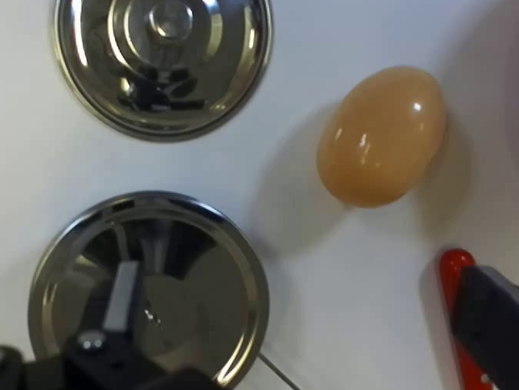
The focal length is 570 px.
**Question:** Would a person carrying the lid over to the brown egg have to move it toward the right or the left side of the photo?
**Answer:** Right

**Question:** On screen, is the brown egg positioned down or up compared with the lid?
**Answer:** Up

**Question:** Is the brown egg too broad to fit between fingers with a 2.6 centimeters opening? Write 1 for yes and 0 for no.
**Answer:** 1

